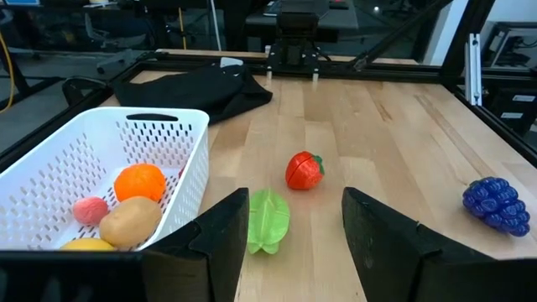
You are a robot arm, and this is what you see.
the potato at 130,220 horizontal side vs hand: left
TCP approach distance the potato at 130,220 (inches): 4.3
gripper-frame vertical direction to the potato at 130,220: down
